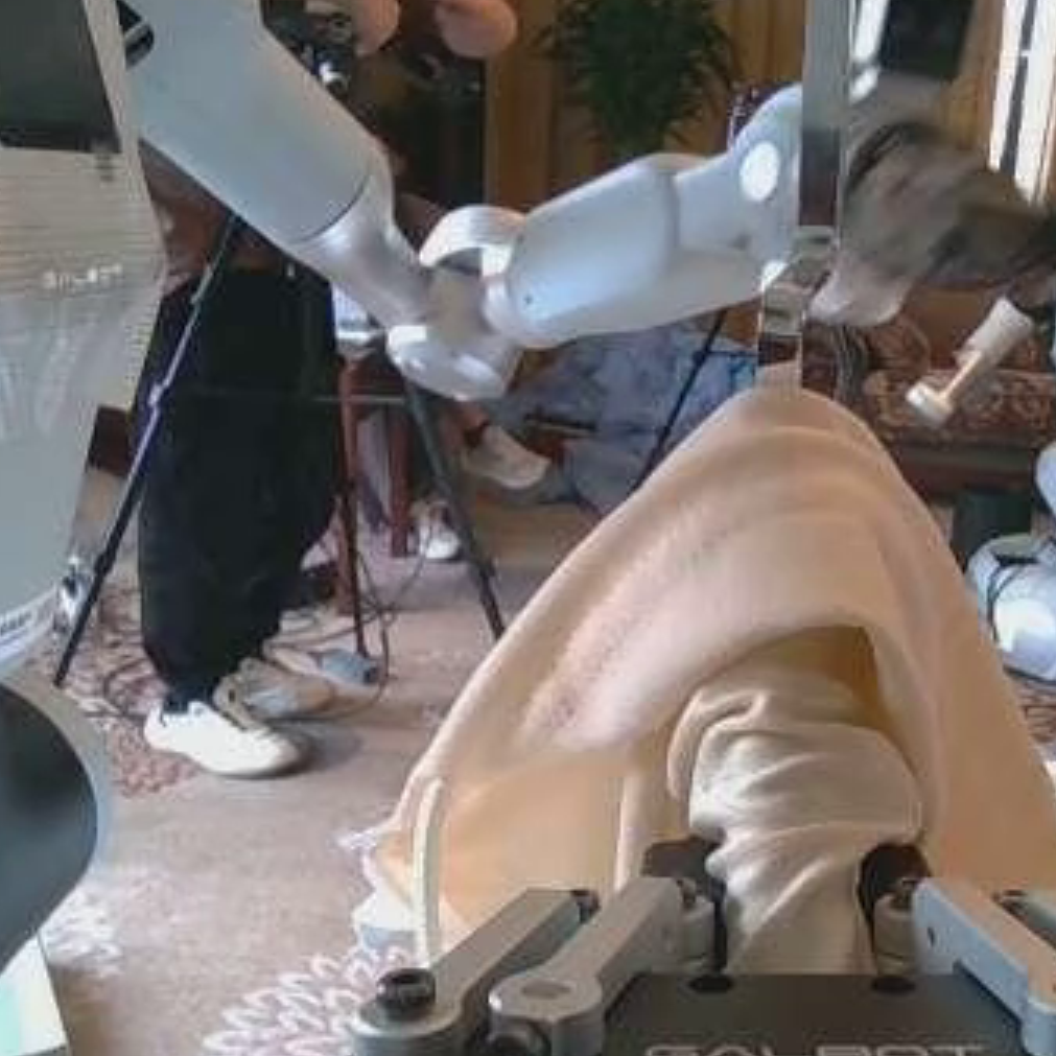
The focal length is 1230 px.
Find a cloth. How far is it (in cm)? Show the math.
Location: (242, 468)
Opposite edges: (149, 467), (327, 514)
Size in the image = sqrt((327 - 149)^2 + (514 - 467)^2) = 184 px
True size: about 29.2 cm
Depth = focal length * true size / size in the image = 1230 * 29.2 / 184 = 195.2 cm
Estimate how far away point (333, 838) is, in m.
1.874
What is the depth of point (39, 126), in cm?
39.2
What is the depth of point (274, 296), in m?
1.786
